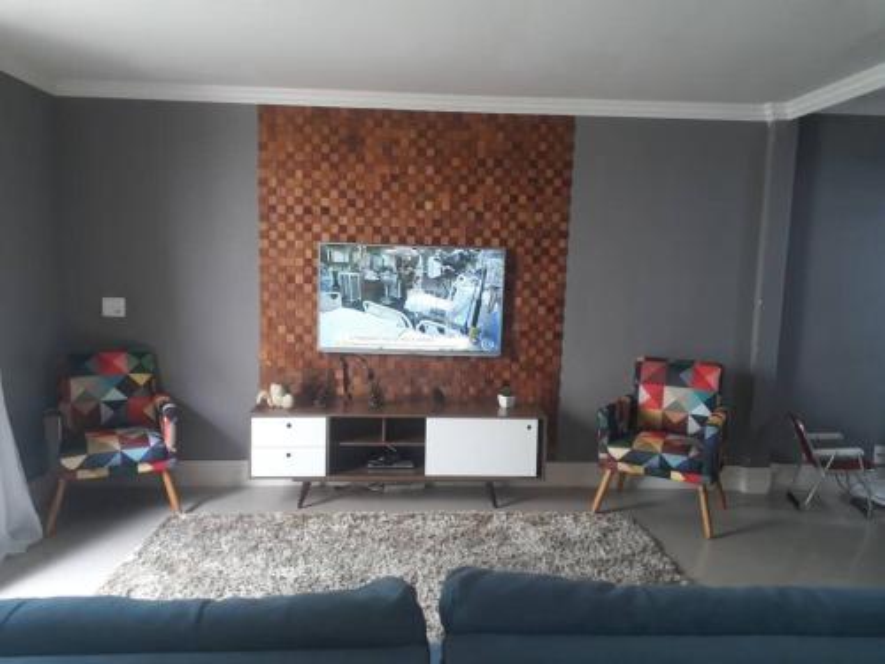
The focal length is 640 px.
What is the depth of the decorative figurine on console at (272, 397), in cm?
366.8
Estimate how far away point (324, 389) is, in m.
3.838
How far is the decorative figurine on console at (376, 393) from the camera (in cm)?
374.7
